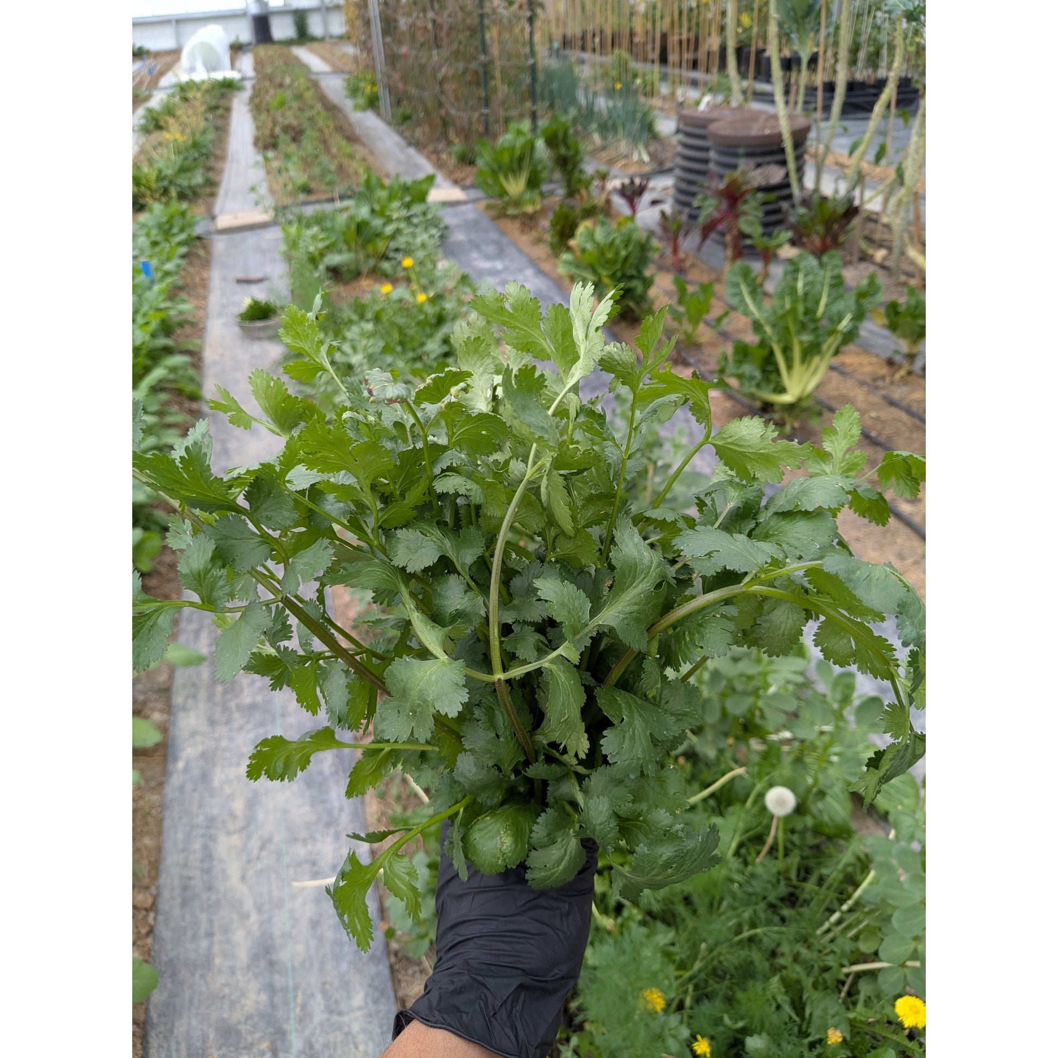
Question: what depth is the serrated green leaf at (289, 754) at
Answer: 57.7 cm

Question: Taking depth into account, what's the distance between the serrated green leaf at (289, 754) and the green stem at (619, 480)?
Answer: 23.1 cm

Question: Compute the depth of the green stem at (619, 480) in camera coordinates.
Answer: 55.9 cm

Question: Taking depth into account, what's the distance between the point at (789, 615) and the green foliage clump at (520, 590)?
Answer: 13.9 cm

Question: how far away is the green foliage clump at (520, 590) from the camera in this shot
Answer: 56.0 cm

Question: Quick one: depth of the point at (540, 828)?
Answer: 57.3 cm

